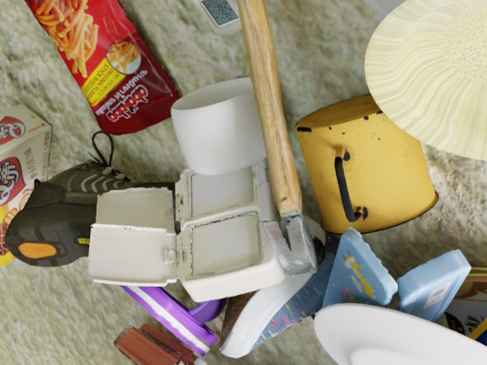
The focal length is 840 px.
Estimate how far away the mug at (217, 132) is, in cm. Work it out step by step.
Edge pixels: (207, 85), (230, 172)
True size across the line of sight ≈ 8.6 cm
Size in pixels = √((230 - 207)² + (172 - 85)²) = 90 px
Depth = focal length · true size / size in pixels = 840 · 8.6 / 90 = 80.3 cm
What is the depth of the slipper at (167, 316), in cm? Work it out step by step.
Edge pixels: (120, 285), (224, 306)
True size across the line of sight ≈ 11.4 cm
Size in pixels = √((224 - 120)² + (306 - 285)²) = 106 px
Depth = focal length · true size / size in pixels = 840 · 11.4 / 106 = 90.3 cm
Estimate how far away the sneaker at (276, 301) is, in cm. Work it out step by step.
Edge pixels: (337, 237), (223, 355)
True size across the line of sight ≈ 16.8 cm
Size in pixels = √((337 - 223)² + (355 - 237)²) = 164 px
Depth = focal length · true size / size in pixels = 840 · 16.8 / 164 = 86.0 cm
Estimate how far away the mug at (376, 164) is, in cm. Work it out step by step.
Edge pixels: (344, 99), (386, 229)
True size across the line of sight ≈ 11.1 cm
Size in pixels = √((386 - 344)² + (229 - 99)²) = 137 px
Depth = focal length · true size / size in pixels = 840 · 11.1 / 137 = 68.1 cm
